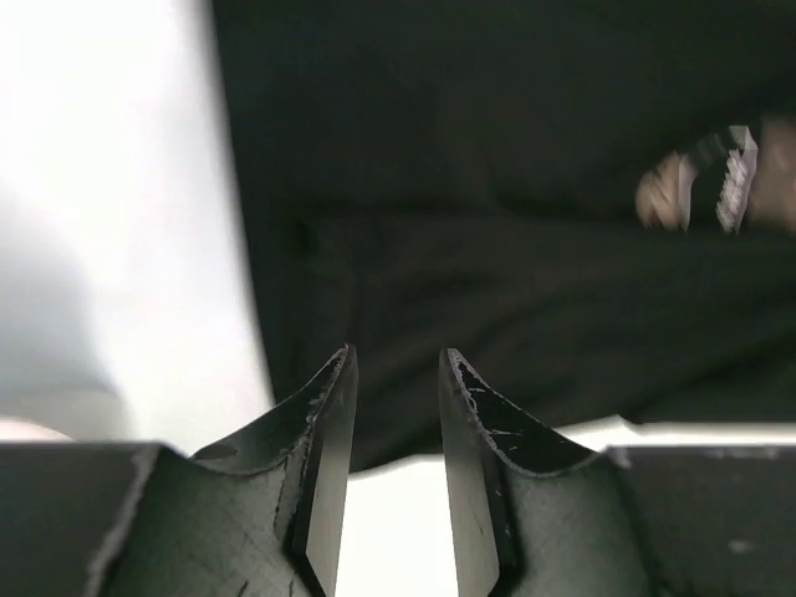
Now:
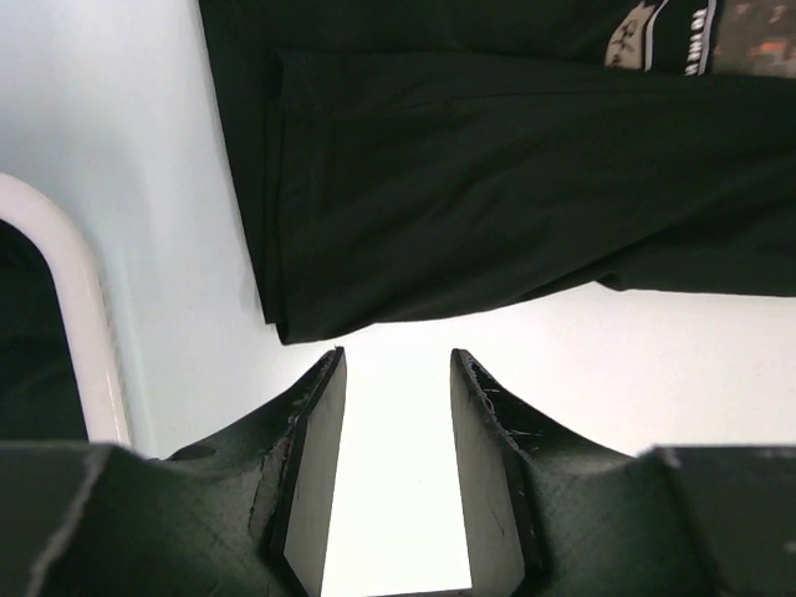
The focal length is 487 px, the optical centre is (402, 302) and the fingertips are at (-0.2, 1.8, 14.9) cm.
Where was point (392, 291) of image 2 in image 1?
[424, 429]
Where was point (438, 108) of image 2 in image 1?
[465, 266]
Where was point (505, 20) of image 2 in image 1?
[539, 178]
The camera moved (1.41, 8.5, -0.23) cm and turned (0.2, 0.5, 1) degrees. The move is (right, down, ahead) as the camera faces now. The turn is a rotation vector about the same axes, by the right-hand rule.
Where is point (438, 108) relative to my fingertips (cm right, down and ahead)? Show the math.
Match in image 1: (465, 266)
Lens distortion: small
With the camera's turn undone = (465, 266) rotated by (-0.2, -0.5, -1) degrees = (460, 267)
Disparity in y = 267 - 108 = 159 px
Pixels from centre = 267 - 302 = -35 px
Depth = (focal length * move down - pixels from centre * move ahead) / disparity = (487 * 8.5 - (-35) * (-0.23)) / 159 = (4139.5 - 8.05) / 159 = 4131.45 / 159 = 26.0 cm
Right of the camera = (x - centre x) * depth / focal length = (438 - 402) * 26.0 / 487 = 1.9 cm
Down from the camera = (y - centre y) * depth / focal length = (108 - 302) * 26.0 / 487 = -10.4 cm
From the fingertips = (right, down, depth) - fingertips = (1.9, -10.4, 26.0) - (-0.2, 1.8, 14.9) = (2.1, -12.2, 11.1) cm
Between the fingers? no
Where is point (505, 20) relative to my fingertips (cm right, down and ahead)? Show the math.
Match in image 1: (539, 178)
Lens distortion: small
With the camera's turn undone = (539, 178) rotated by (-0.2, -0.5, -1) degrees = (532, 178)
Disparity in y = 178 - 20 = 158 px
Pixels from centre = 178 - 302 = -124 px
Depth = (focal length * move down - pixels from centre * move ahead) / disparity = (487 * 8.5 - (-124) * (-0.23)) / 158 = (4139.5 - 28.52) / 158 = 4110.98 / 158 = 26.0 cm
Right of the camera ~ 5.6 cm
Down from the camera ~ -15.2 cm
From the fingertips = (right, down, depth) - fingertips = (5.6, -15.2, 26.0) - (-0.2, 1.8, 14.9) = (5.8, -17.0, 11.1) cm
Between the fingers? no
